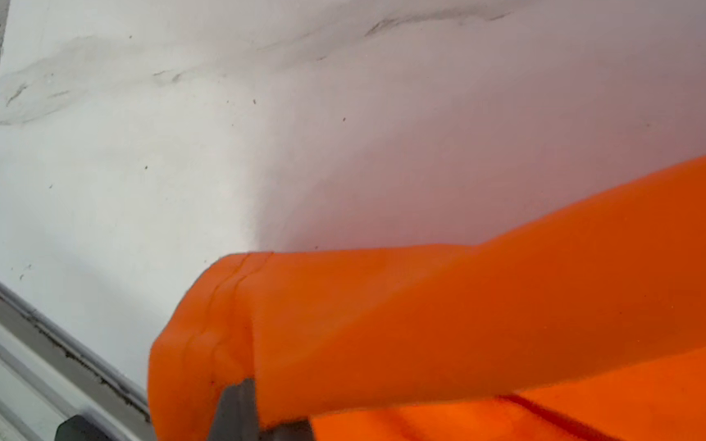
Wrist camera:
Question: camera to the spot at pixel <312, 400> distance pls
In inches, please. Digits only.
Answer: 3.8

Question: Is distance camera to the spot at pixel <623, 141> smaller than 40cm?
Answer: yes

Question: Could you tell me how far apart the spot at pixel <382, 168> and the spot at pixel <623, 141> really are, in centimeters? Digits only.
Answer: 7.9

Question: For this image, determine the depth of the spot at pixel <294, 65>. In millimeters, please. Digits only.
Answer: 221

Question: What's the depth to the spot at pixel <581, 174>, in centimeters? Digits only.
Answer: 19.3

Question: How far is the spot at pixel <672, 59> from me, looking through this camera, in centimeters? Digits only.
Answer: 17.7

